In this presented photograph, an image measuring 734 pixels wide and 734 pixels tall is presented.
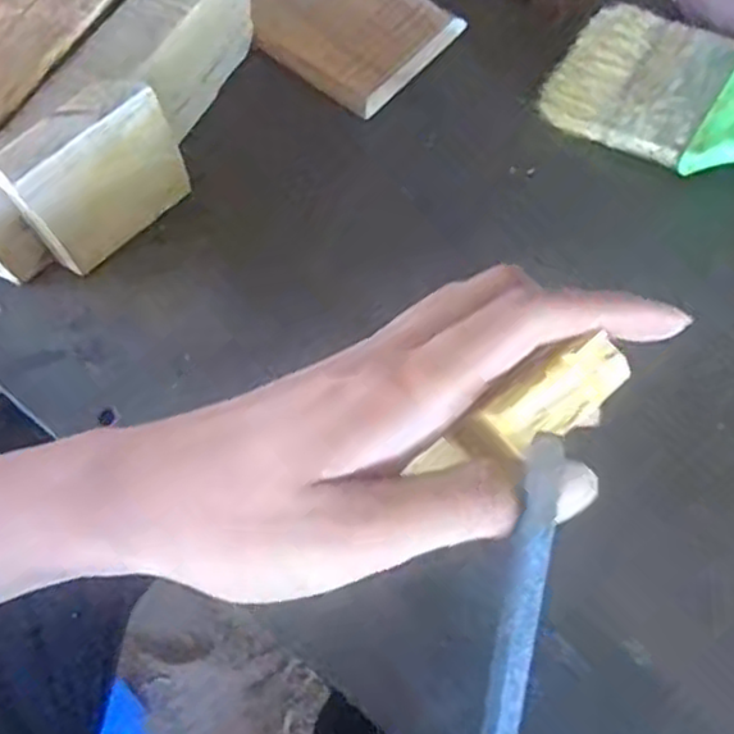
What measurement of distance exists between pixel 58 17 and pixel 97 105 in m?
0.061

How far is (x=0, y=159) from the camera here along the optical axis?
0.284 meters

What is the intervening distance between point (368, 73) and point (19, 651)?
0.355m

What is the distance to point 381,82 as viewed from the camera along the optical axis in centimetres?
37.4

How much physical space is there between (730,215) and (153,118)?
237mm

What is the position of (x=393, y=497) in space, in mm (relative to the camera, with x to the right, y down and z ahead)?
(6, 34, 233)

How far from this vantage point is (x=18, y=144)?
28.6cm

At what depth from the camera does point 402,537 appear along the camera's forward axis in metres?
0.232

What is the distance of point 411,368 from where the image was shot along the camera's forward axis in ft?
0.798

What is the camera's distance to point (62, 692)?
0.469m

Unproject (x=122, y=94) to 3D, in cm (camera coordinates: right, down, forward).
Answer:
(-8.8, -9.9, 29.5)

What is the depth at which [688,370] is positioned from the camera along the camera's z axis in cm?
36.1

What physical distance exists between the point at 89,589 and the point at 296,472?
1.014 ft

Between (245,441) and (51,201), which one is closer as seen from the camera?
(245,441)

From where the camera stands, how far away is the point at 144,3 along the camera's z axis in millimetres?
329

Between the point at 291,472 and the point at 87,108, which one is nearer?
the point at 291,472

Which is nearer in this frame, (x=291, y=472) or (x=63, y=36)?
(x=291, y=472)

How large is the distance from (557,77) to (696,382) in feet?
0.468

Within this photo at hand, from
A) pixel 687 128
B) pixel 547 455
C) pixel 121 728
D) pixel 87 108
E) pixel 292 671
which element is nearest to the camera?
pixel 547 455

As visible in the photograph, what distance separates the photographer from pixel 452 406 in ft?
0.792

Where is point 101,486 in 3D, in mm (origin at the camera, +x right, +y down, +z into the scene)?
(-78, 34, 245)

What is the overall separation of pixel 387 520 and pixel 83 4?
0.790 ft

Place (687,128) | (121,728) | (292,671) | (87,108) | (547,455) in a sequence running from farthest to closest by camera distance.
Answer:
(292,671), (121,728), (687,128), (87,108), (547,455)
